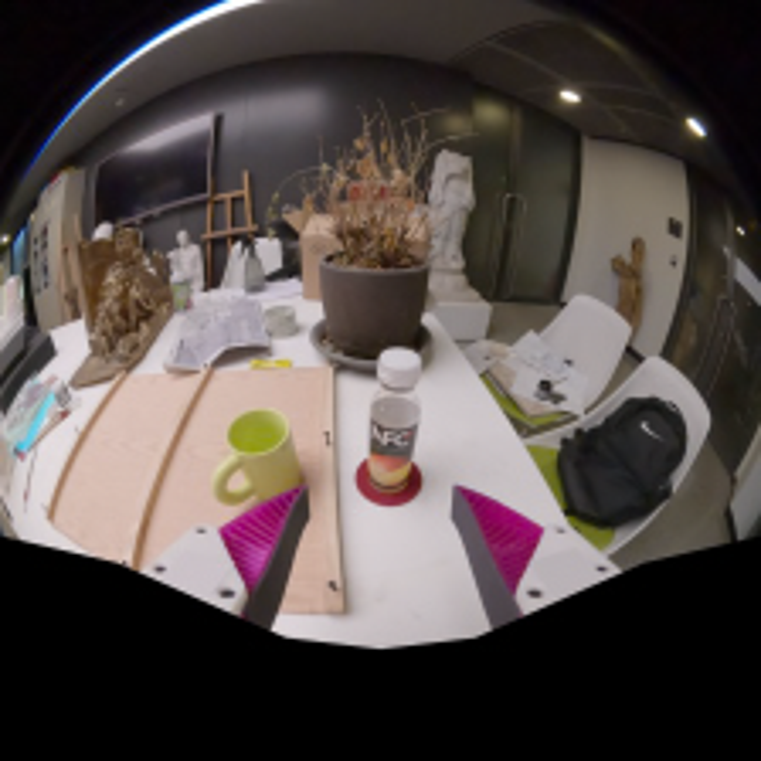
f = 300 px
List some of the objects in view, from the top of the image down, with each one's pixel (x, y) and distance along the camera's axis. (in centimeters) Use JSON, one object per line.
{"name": "white plaster statue", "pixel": [453, 191], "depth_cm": 181.3}
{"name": "wooden easel", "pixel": [229, 236], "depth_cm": 204.6}
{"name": "clear plastic bottle", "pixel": [253, 266], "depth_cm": 92.4}
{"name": "white chair", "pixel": [589, 334], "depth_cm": 99.5}
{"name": "clear plastic bottle", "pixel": [395, 409], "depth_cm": 28.2}
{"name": "yellow-green mug", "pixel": [263, 453], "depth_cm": 28.3}
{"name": "red round coaster", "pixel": [412, 487], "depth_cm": 37.0}

